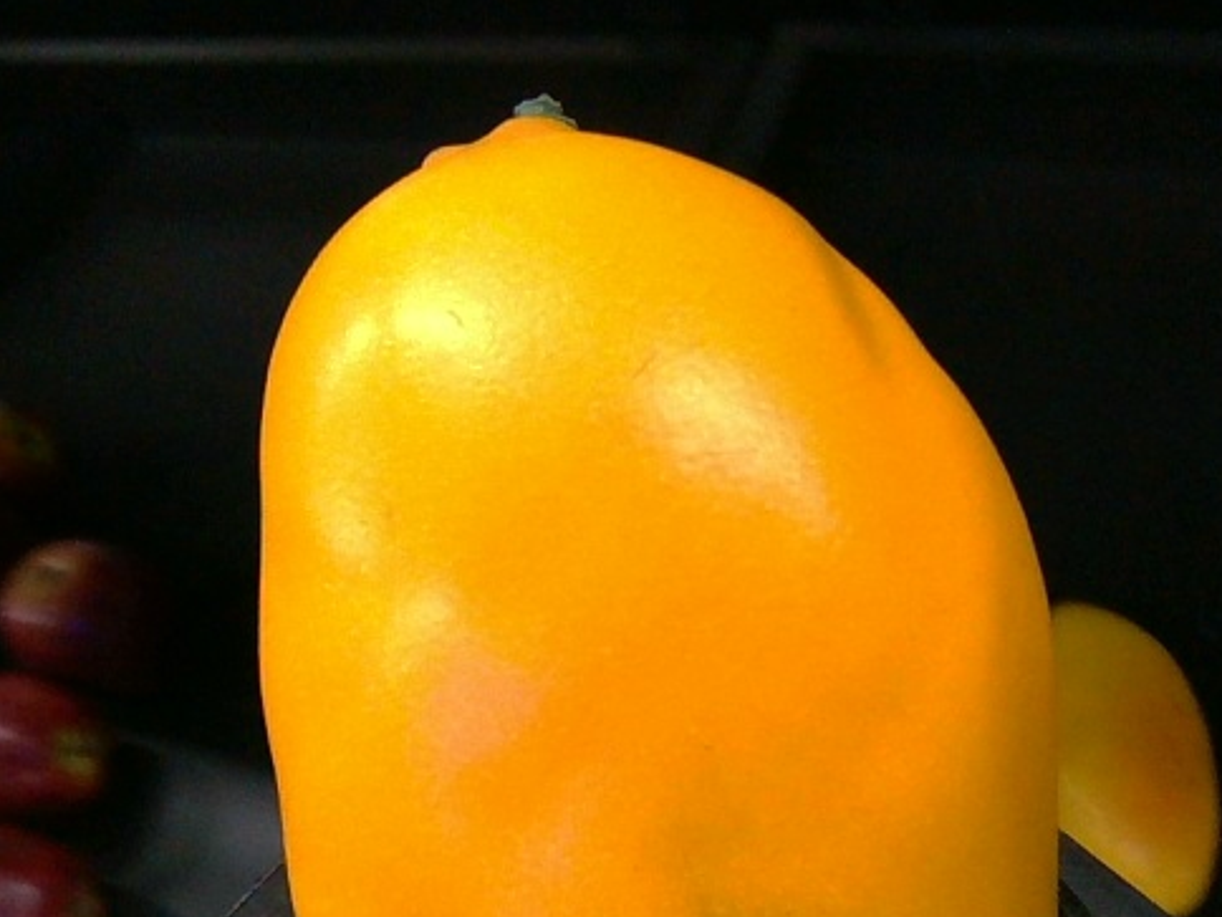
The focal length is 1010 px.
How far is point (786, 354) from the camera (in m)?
0.066
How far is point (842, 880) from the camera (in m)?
0.062
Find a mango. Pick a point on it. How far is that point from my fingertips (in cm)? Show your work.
Where the fingertips would meet: at (682, 818), depth ≈ 10.0 cm
Mango: at (655, 708), depth ≈ 6.2 cm
Ahead = object depth - fingertip depth = 6.2 - 10.0 = -3.8 cm
Right of the fingertips ≈ -0.5 cm
Down from the fingertips ≈ -1.5 cm
Total distance = sqrt(ahead^2 + right^2 + down^2) = sqrt((-3.8)^2 + (-0.5)^2 + (-1.5)^2) = 4.1 cm
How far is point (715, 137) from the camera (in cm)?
56.3
